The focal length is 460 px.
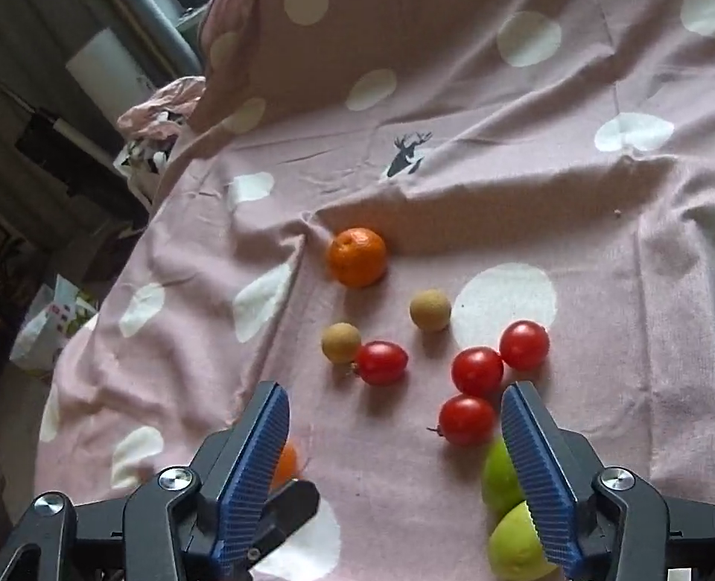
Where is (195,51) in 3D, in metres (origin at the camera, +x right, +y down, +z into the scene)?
(-0.467, -0.657, 1.105)

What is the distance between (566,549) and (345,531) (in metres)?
0.200

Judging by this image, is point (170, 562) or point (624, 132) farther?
point (624, 132)

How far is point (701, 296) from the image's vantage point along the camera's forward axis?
0.181m

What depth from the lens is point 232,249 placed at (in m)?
0.447

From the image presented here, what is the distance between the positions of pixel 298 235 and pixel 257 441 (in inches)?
11.03

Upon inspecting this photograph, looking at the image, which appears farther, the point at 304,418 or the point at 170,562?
the point at 304,418

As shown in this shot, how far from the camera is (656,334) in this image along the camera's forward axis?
196mm

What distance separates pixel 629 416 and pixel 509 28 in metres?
0.390

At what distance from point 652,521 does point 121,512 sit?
0.098 meters

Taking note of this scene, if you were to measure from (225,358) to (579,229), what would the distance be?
0.905 feet

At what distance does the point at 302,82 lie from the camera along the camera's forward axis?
57.4cm

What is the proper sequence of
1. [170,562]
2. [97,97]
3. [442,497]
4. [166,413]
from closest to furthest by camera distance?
[170,562], [442,497], [166,413], [97,97]

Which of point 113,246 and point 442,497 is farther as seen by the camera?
point 113,246

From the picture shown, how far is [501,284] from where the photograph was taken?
0.287 metres

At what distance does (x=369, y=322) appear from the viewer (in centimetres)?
32.3

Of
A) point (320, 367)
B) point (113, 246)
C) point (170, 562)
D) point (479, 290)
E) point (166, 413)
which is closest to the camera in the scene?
point (170, 562)

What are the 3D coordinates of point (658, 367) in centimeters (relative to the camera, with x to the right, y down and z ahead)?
(14.5, 3.9, 18.6)

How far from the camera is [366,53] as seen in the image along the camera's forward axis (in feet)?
1.730

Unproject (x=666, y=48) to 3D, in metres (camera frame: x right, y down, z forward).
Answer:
(0.283, -0.224, 0.311)

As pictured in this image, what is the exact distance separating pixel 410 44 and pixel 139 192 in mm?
527

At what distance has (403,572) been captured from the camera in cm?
20.8

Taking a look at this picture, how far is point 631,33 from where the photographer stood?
1.075ft
